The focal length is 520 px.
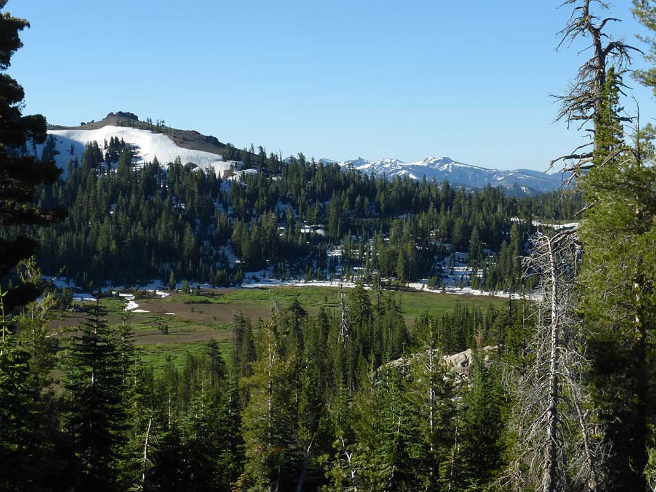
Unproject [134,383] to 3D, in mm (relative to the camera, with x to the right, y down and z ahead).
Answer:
(-11745, 8333, 31516)

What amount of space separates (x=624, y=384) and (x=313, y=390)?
35.3 m

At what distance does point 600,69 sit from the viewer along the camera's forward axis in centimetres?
1495

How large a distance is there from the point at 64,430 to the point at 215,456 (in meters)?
12.4

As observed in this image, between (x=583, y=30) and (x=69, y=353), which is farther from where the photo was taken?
(x=69, y=353)

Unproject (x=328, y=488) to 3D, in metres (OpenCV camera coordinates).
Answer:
(0.03, 10.40, 22.28)

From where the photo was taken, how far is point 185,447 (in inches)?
1072

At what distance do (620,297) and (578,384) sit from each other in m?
3.26

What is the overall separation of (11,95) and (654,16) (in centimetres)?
1773

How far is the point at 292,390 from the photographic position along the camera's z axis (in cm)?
3431

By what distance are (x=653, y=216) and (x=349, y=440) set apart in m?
28.0

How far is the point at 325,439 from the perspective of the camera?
135ft

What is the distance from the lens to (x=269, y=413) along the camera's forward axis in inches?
1171

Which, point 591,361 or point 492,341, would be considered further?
point 492,341

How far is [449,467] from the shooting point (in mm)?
26016

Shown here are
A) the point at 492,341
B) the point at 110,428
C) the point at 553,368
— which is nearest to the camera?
the point at 553,368

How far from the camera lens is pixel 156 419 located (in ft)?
85.4

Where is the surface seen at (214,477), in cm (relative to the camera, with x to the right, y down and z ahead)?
(-663, 1349, 3028)

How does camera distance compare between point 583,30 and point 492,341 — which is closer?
point 583,30

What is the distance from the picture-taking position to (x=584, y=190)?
50.0ft

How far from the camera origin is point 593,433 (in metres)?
15.0

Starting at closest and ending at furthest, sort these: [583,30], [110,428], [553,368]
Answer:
[553,368], [583,30], [110,428]

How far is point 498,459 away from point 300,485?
11917mm
